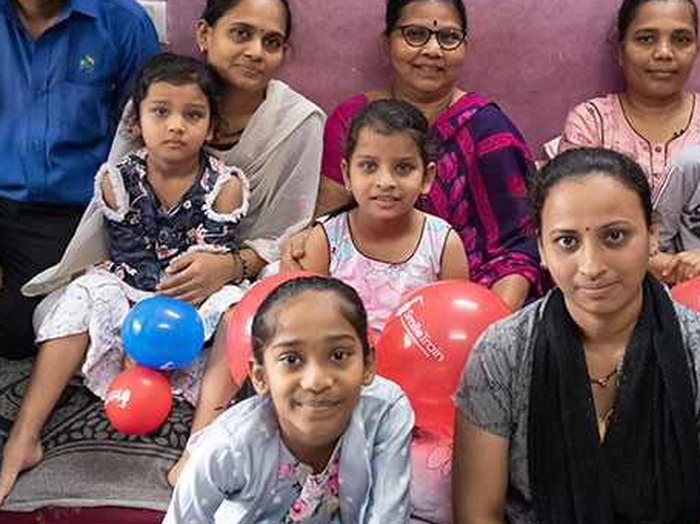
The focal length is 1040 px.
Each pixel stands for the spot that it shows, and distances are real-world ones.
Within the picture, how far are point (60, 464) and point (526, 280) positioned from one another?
4.51 feet

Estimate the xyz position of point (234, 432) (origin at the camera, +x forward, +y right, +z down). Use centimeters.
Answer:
(193, -21, 31)

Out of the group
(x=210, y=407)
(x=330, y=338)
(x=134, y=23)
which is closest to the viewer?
(x=330, y=338)

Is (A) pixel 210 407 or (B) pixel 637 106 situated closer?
(A) pixel 210 407

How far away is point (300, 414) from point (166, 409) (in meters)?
0.88

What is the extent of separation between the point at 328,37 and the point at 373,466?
1997 millimetres

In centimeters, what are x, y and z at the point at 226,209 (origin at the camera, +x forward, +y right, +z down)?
(299, -35, -15)

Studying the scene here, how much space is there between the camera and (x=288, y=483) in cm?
201

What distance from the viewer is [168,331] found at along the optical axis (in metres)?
2.58

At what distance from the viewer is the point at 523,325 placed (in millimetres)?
1984

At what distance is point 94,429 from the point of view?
8.92 feet

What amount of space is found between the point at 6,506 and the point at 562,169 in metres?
1.52

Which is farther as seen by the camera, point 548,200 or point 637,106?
point 637,106

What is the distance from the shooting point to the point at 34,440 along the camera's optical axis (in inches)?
103

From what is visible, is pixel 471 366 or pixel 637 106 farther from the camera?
pixel 637 106

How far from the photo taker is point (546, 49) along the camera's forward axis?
11.8 feet

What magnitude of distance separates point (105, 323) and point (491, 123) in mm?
1318

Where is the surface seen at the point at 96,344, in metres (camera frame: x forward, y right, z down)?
(2.76, -0.66, 0.22)

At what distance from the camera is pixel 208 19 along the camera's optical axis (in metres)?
3.12

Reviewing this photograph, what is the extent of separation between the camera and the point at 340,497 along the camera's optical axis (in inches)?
79.1

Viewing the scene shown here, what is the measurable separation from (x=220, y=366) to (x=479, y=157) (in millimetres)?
1077

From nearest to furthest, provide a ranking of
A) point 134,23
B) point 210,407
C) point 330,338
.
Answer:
point 330,338
point 210,407
point 134,23

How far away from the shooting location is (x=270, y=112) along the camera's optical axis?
10.3 feet
